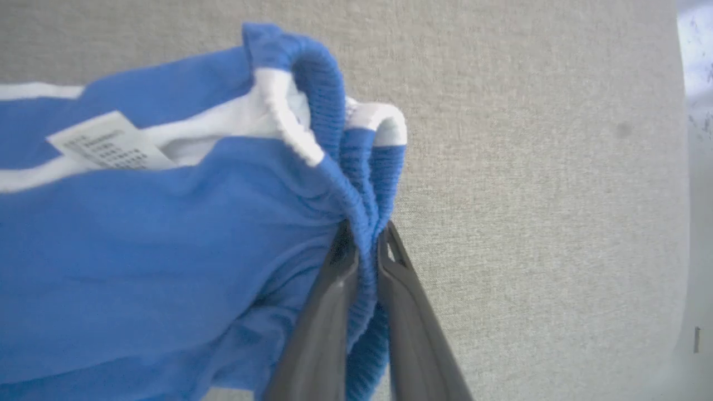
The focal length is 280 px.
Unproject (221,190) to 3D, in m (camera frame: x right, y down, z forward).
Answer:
(-0.049, -0.003, 0.099)

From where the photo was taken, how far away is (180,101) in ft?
0.326

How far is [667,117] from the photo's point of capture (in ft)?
0.607

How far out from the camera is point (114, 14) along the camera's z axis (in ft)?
0.356

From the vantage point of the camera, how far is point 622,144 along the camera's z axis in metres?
0.171

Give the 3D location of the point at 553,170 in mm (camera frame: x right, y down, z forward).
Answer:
(113, -17, 157)

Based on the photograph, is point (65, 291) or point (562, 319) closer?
point (65, 291)

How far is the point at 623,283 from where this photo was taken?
168mm

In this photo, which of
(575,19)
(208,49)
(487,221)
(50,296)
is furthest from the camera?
(575,19)

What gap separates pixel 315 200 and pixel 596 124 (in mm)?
182

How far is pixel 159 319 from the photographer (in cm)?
9.7

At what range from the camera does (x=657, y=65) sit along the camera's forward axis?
18.6 centimetres

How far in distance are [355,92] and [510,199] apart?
0.328ft

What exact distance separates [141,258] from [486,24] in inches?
7.70

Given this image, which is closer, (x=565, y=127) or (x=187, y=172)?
(x=187, y=172)

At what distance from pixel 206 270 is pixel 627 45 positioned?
0.283 m

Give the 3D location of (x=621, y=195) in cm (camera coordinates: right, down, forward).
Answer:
(16.7, -0.2, 16.9)

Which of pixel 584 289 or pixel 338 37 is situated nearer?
pixel 338 37

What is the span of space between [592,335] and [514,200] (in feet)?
0.339

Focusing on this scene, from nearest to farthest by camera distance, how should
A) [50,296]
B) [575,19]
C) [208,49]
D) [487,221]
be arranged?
[50,296]
[208,49]
[487,221]
[575,19]

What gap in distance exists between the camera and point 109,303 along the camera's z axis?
9.4 centimetres

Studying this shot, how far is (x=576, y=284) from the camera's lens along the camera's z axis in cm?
16.0
